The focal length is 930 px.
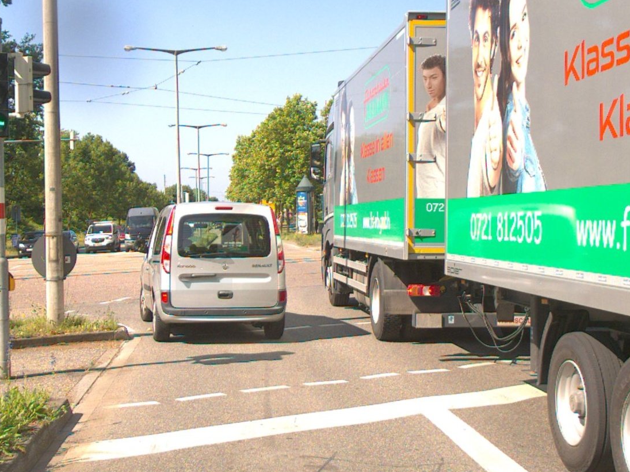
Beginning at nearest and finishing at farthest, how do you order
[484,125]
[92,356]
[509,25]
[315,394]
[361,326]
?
[509,25]
[484,125]
[315,394]
[92,356]
[361,326]

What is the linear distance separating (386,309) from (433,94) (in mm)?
3182

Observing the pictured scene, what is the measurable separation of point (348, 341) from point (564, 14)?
6816 millimetres

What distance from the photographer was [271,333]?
1232 centimetres

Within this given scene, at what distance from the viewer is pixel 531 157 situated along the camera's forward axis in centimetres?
659

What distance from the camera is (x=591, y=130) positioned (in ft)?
18.4

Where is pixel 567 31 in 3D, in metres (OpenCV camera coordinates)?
(1.56, -1.21, 5.87)

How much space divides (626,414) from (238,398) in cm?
373

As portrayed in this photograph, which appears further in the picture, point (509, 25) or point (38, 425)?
point (509, 25)

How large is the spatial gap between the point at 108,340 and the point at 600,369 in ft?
25.6

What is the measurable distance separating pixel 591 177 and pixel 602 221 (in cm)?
33

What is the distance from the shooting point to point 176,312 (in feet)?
37.2

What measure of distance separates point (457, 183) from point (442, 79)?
2.15 metres

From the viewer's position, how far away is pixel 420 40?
10.1 m

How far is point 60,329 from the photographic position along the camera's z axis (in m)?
12.0

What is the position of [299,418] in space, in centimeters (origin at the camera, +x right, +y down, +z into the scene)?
(-13, 138, 739)

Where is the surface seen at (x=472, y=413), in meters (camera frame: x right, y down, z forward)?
(1.28, 1.38, 7.74)

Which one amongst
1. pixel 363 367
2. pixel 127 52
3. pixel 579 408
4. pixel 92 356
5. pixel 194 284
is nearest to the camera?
pixel 579 408

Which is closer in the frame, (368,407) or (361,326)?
(368,407)

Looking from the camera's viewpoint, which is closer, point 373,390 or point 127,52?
point 373,390

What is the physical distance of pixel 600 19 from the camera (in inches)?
212

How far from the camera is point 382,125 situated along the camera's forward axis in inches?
403

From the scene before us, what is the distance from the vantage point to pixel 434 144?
33.5 ft
